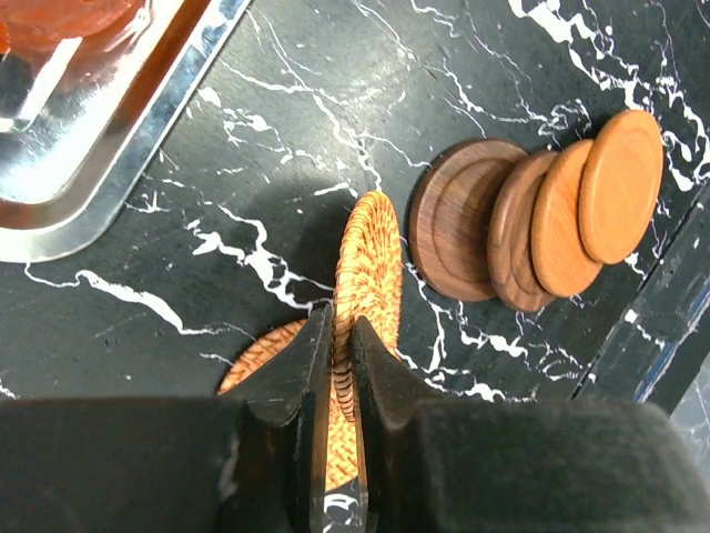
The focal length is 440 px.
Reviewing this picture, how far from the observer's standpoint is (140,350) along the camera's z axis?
0.644 ft

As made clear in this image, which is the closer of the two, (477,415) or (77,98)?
(477,415)

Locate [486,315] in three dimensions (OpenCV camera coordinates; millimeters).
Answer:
(85, 28, 265)

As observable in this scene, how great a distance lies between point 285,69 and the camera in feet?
0.615

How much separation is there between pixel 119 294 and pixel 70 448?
6.86 inches

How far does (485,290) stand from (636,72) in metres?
0.161

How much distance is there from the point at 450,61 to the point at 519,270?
0.364 ft

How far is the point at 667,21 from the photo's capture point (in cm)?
25.6

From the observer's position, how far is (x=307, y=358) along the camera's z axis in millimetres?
101

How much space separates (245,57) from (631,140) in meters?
0.211

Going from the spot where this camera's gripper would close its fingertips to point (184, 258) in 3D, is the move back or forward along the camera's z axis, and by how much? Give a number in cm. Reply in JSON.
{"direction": "forward", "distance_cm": 4.4}

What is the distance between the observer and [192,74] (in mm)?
169

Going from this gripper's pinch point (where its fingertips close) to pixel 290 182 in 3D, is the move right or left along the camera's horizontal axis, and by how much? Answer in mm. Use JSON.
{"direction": "left", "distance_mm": 24}

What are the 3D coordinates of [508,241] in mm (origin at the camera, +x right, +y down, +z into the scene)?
(81, -14, 217)

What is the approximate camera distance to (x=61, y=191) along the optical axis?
16.8 centimetres

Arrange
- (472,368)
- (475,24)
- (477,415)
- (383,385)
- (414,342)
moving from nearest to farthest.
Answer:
1. (477,415)
2. (383,385)
3. (475,24)
4. (414,342)
5. (472,368)

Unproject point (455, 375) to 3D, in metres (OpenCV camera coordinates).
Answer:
(0.067, 0.066, 0.269)

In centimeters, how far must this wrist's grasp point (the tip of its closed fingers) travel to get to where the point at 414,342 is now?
11.1

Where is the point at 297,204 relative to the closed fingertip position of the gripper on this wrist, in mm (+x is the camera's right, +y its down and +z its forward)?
(-21, -49, 56)

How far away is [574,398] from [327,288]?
0.220 m

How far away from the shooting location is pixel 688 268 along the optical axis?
0.329 m

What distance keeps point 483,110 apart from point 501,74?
0.068 ft

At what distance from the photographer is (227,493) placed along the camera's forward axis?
0.100 feet

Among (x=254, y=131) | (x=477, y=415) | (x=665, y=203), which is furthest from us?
(x=665, y=203)

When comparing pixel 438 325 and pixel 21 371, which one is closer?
pixel 21 371

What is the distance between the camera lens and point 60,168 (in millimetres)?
167
